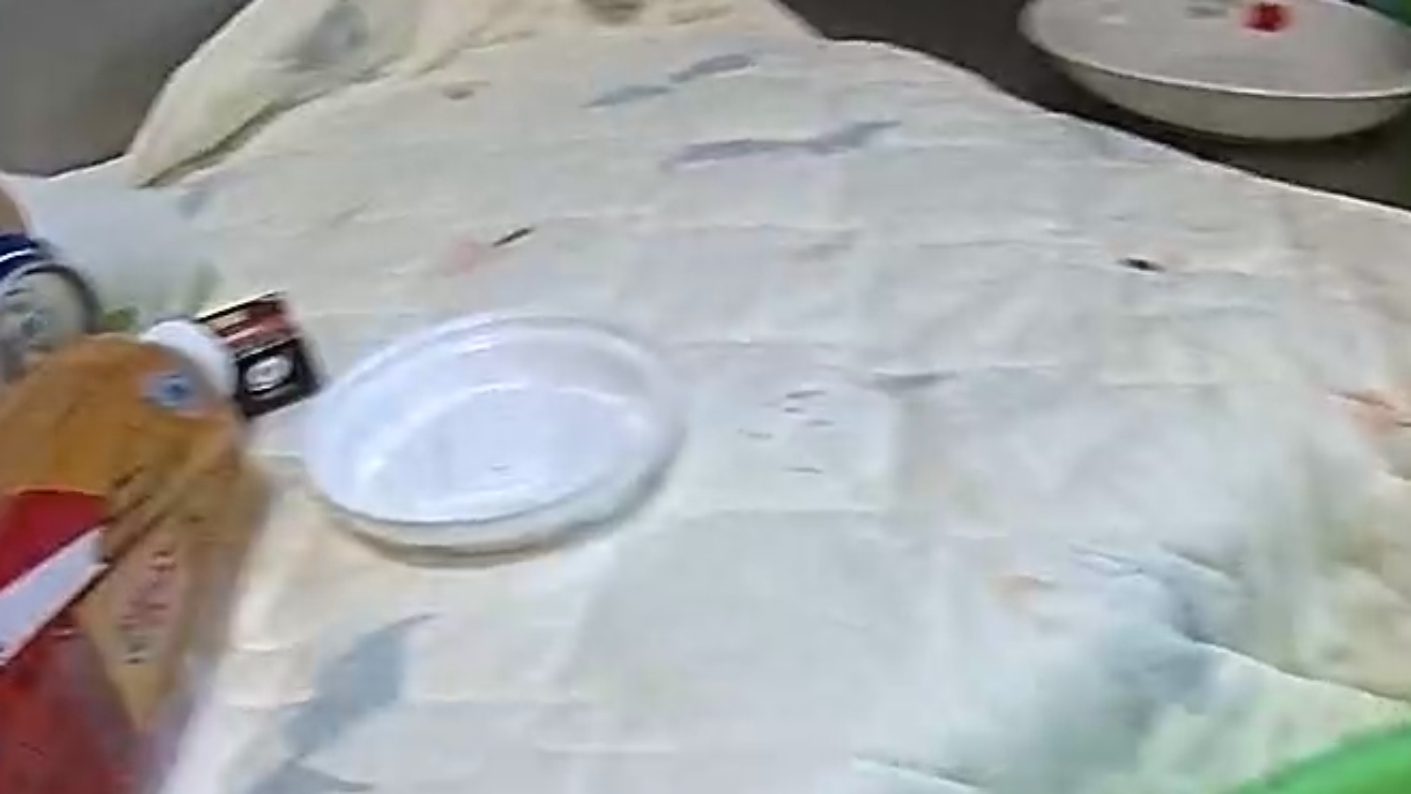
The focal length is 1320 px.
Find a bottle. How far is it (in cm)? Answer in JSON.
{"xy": [3, 670], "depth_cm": 20.5}
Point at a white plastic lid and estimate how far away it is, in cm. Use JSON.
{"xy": [496, 432], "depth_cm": 34.3}
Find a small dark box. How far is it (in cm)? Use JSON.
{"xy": [264, 357], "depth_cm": 36.5}
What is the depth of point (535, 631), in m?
0.283
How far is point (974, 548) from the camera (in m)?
0.283
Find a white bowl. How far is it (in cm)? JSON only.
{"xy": [1240, 54], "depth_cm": 52.5}
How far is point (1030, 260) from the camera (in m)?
0.381
